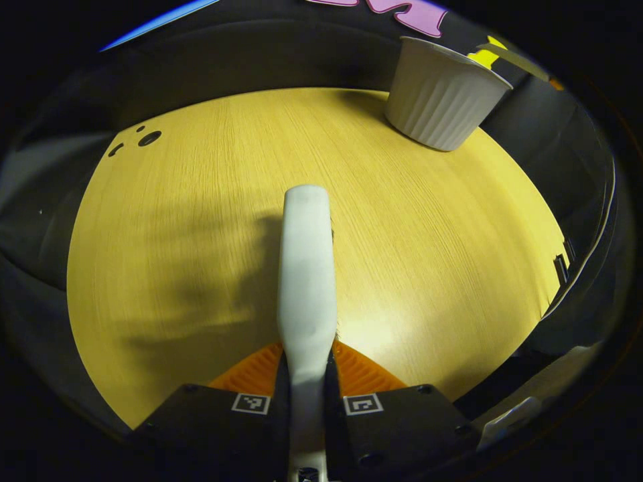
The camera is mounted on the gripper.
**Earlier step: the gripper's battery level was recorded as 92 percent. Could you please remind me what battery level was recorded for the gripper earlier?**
The gripper's battery level was recorded as 92 percent.

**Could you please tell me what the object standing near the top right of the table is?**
A white ribbed pot or cup

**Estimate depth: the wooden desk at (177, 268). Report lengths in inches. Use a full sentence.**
From the viewpoint of this photo, the wooden desk at (177, 268) is 6.7 inches away.

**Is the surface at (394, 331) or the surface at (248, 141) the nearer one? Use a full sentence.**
Of the surface at (394, 331) and the surface at (248, 141), nearest the camera position is the surface at (394, 331).

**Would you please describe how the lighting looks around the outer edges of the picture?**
Very dark, almost black

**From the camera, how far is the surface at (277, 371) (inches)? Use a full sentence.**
The surface at (277, 371) has a depth from the camera of 3.5 inches.

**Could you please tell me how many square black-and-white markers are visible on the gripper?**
Two

